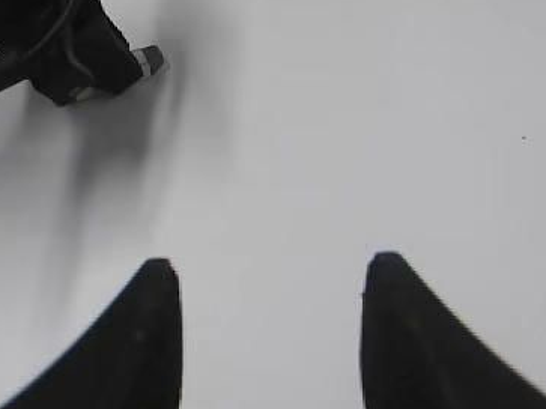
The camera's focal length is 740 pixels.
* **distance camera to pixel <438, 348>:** 8.9 cm.
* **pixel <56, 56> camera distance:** 33.8 cm.
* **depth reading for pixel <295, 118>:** 41.0 cm.
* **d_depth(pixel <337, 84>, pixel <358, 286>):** 6.3 cm.
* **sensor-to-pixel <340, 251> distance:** 36.9 cm.
